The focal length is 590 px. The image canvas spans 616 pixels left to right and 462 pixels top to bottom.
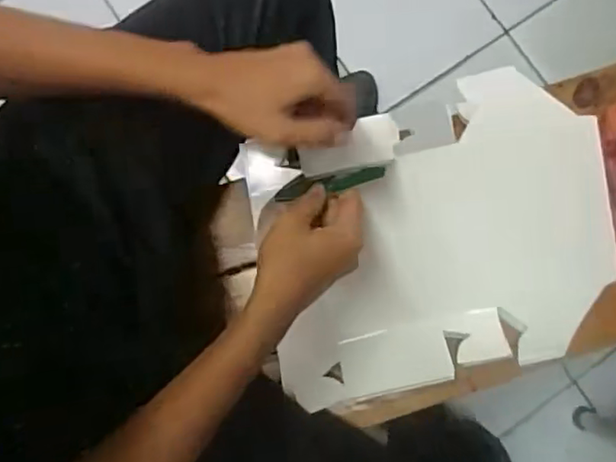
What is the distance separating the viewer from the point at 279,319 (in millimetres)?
477

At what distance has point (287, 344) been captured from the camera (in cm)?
60.2

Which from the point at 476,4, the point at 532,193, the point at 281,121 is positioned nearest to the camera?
the point at 281,121

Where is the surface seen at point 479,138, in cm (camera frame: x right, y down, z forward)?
(15.9, -8.6, 53.2)

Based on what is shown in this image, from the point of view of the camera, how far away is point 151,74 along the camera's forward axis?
1.489 feet

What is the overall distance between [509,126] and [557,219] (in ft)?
0.361

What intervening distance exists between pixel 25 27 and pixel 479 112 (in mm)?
353

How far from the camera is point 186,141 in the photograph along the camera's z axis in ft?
1.986

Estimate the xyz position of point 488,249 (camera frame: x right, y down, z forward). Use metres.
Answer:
(0.183, 0.019, 0.582)

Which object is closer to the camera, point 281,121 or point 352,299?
point 281,121

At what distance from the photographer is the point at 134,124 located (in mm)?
593

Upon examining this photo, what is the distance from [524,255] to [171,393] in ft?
1.163

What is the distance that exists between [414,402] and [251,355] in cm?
21.1

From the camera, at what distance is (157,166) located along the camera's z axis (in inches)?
23.02

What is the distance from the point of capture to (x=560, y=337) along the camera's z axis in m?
0.572

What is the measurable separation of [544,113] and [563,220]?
11.3cm

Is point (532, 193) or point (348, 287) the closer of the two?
point (532, 193)

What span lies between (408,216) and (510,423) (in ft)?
2.074

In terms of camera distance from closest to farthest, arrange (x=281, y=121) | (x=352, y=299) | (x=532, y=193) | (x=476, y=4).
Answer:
(x=281, y=121)
(x=532, y=193)
(x=352, y=299)
(x=476, y=4)

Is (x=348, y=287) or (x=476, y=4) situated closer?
(x=348, y=287)

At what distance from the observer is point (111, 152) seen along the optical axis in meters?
0.576

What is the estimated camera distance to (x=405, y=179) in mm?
567

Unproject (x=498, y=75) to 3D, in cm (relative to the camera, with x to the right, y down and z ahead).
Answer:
(16.7, -13.6, 50.1)
